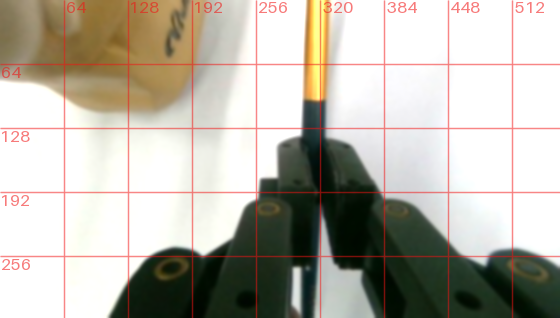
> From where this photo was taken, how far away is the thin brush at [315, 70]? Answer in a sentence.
Its depth is about 0.086 metres.
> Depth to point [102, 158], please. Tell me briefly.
0.143 metres.
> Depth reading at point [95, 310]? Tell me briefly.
Estimated at 0.155 metres.
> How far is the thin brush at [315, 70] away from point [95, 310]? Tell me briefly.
Roughly 0.165 metres in a straight line.
